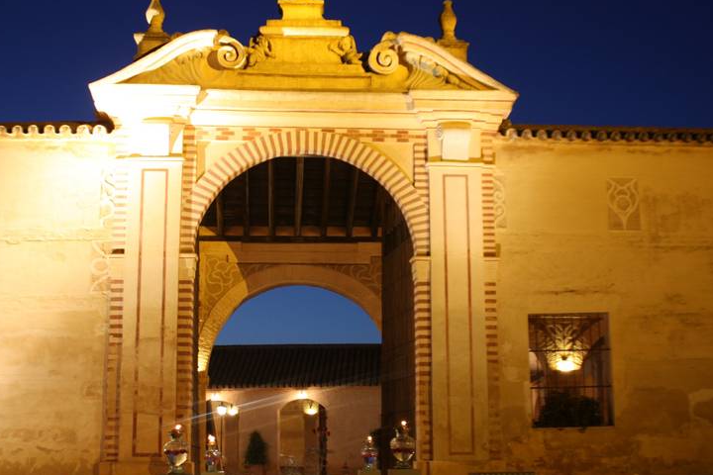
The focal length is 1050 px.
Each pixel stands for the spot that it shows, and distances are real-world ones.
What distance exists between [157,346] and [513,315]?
4869 millimetres

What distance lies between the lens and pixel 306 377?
1268 inches

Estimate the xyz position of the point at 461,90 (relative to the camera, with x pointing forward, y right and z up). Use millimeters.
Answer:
(14576, 1467, 2043)

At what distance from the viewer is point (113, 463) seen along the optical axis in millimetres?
13506

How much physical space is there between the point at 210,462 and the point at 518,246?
5.21m

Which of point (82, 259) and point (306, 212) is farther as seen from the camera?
point (306, 212)

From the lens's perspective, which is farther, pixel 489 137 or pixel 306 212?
pixel 306 212

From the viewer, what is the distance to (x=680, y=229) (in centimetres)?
1502

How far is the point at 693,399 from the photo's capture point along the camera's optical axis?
1454cm

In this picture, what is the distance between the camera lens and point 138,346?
13822 millimetres

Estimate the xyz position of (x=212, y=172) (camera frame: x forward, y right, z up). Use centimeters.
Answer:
(1451, -198, 89)

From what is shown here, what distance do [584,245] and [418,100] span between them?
3.15 m

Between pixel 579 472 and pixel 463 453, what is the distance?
1763 mm

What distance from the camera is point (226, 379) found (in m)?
32.4

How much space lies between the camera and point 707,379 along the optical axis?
14600 millimetres

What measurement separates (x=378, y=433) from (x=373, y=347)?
54.1 feet

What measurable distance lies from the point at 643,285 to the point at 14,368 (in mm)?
8778

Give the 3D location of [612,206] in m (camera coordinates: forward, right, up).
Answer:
(15.02, 3.69, 0.45)

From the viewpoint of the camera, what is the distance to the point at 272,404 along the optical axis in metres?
31.9

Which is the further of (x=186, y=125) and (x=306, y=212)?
(x=306, y=212)

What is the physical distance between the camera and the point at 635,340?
14628 millimetres
